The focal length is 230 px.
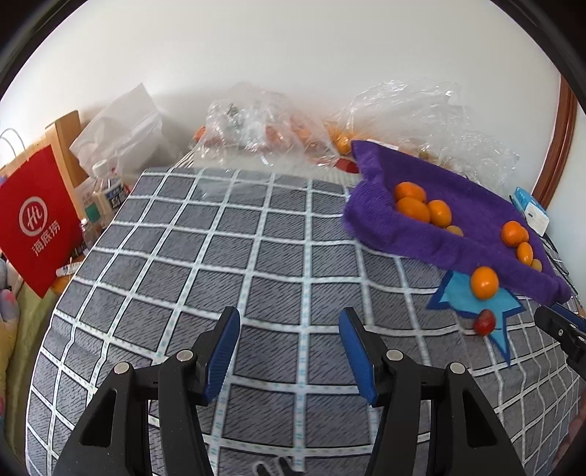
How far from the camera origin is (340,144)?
0.352m

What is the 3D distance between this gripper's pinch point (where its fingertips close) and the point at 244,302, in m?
0.034

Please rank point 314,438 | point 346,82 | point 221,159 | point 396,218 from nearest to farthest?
point 314,438
point 396,218
point 221,159
point 346,82

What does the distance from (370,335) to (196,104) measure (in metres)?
0.541

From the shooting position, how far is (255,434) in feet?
0.288

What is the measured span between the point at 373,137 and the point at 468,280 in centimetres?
29.2

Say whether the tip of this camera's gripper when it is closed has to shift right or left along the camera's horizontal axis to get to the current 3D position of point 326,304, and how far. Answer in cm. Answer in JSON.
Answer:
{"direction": "right", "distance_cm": 2.5}

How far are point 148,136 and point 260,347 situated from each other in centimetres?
42.7

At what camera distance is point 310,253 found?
18.3 centimetres

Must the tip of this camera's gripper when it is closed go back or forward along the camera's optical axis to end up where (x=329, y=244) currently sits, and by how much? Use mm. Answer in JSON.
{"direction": "forward", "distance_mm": 58}

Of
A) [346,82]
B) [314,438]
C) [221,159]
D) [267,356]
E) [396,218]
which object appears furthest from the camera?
[346,82]

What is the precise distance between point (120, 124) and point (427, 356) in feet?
1.732

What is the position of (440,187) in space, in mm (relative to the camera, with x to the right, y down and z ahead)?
(250, -111, 301)

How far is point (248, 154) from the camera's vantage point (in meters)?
0.259

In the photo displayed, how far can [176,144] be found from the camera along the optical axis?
42.5 centimetres

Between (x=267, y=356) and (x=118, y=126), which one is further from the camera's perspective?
(x=118, y=126)

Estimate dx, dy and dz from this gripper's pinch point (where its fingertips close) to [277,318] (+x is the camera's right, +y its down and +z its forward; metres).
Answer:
(-0.007, 0.007, 0.012)

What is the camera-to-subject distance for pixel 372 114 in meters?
0.338

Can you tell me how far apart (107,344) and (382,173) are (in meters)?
0.302

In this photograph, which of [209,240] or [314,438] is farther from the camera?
[209,240]

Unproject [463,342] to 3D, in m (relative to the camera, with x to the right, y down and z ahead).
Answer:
(0.136, 0.069, 0.128)

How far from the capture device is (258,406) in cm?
10.1

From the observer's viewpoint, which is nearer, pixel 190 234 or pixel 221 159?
pixel 190 234

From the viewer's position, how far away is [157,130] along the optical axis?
33.8 centimetres

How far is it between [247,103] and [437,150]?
1.178ft

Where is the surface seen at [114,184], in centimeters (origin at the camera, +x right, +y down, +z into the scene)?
(-27.8, -11.1, 26.5)

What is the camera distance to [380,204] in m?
0.176
